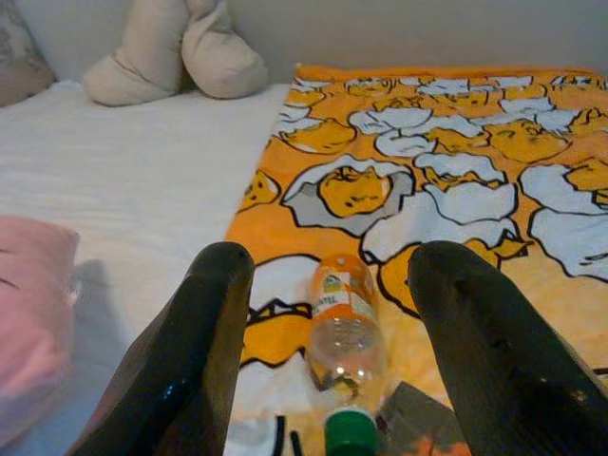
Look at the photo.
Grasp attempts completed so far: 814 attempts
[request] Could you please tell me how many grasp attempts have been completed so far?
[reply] So far, 814 grasp attempts have been completed.
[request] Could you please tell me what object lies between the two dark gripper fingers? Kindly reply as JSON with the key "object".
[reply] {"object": "bottle"}
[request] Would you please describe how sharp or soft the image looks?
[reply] The image looks rather soft and slightly blurry, with limited fine detail.
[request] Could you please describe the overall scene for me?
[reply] A plastic bottle lies on an orange, white and yellow cartoon-patterned cloth, framed by two dark gripper fingers. To the left is a plain white surface with a pink, soft-looking item at the edge. Beige, cushion-like objects rest against a pale wall in the background.
[request] In this picture, how far from the camera is the spot at (279, 416) in cm?
[reply] 25
